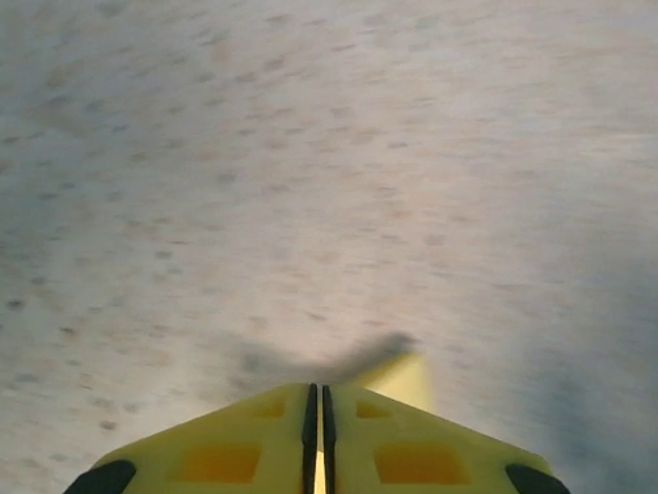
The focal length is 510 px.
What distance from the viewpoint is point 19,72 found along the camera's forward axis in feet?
0.387

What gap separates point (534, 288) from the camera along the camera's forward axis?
23.2cm

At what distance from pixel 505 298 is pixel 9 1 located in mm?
201

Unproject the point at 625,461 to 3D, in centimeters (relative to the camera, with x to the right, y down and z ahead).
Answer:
(15.5, 11.2, 27.6)

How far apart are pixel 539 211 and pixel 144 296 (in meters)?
0.178

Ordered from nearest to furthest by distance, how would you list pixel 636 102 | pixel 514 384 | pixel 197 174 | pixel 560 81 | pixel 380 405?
pixel 380 405 → pixel 197 174 → pixel 514 384 → pixel 560 81 → pixel 636 102

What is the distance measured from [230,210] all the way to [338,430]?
0.090 m

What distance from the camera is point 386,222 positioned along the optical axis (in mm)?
183

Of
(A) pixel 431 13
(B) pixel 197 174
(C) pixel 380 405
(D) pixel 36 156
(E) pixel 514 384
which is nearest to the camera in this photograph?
(C) pixel 380 405

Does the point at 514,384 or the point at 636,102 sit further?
the point at 636,102

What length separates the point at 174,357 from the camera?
0.141m

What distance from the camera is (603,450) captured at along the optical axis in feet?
0.864

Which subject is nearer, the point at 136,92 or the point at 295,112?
the point at 136,92

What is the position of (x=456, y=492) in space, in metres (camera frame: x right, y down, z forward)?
(0.015, 0.028, 0.060)

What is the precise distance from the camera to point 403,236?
0.616ft

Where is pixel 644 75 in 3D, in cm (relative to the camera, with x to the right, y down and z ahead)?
(18.2, -9.9, 29.3)

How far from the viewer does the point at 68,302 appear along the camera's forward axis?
4.93 inches

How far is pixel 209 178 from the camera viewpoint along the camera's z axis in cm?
14.6

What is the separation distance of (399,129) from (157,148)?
0.089m

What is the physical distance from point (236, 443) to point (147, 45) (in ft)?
0.362

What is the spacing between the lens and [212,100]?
14.6cm

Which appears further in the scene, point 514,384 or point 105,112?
point 514,384

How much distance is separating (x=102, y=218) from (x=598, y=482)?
264mm
